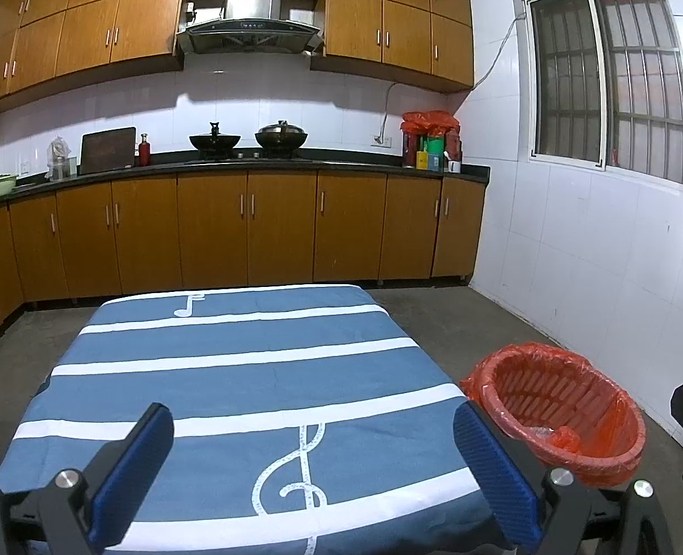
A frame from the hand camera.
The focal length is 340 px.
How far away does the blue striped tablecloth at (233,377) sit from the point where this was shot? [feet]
1.3 feet
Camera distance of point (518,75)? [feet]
5.5 feet
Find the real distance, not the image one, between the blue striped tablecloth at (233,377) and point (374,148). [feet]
7.6 feet
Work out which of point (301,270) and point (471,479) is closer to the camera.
point (471,479)
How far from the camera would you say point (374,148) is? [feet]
7.9 feet
